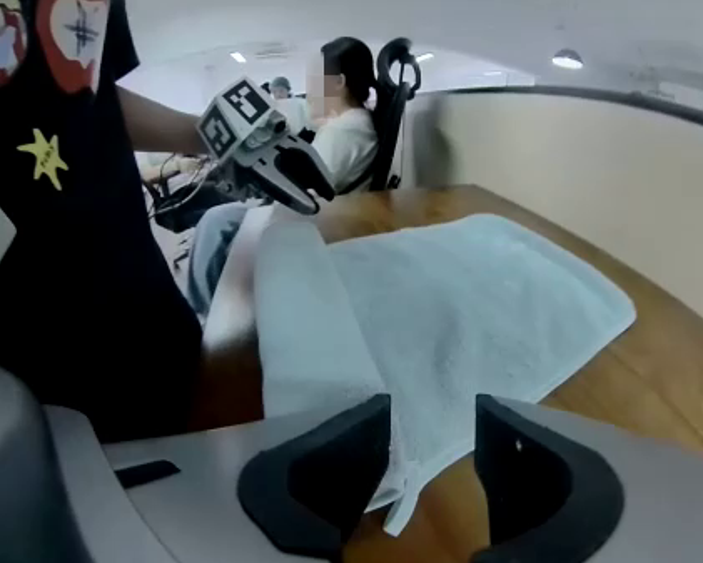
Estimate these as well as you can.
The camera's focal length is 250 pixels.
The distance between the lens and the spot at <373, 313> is 25 centimeters.
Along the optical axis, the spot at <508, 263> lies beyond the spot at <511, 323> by 8 centimeters.
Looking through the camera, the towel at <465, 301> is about 24 centimeters away.
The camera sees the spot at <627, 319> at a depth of 17 centimeters.
